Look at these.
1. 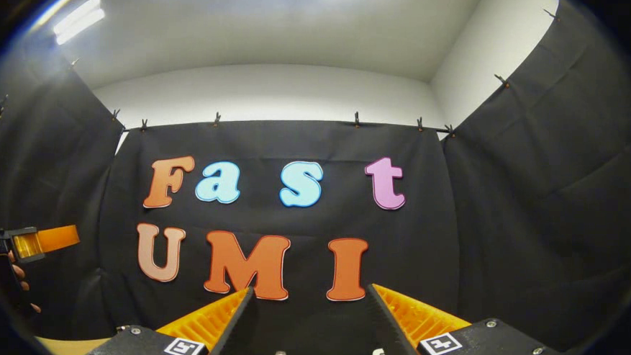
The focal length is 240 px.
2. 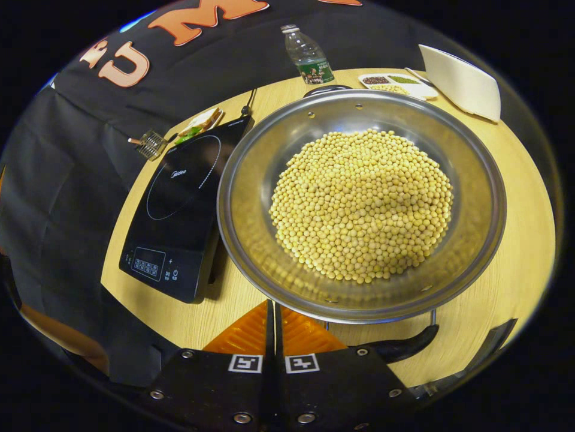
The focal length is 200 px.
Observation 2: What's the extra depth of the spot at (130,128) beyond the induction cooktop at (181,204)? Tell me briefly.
326 millimeters more distance.
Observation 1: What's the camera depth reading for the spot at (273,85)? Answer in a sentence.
The depth is 2631 millimeters.
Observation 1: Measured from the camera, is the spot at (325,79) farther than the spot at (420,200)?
Yes.
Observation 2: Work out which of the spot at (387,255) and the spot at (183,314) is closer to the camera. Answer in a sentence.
The spot at (387,255) is closest.
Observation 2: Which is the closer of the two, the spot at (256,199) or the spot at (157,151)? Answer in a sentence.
I'd say the spot at (256,199).
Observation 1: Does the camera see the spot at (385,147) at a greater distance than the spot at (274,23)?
No.
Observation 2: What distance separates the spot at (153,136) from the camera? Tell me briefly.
481 millimeters, roughly.
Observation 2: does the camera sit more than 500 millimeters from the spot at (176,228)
No.
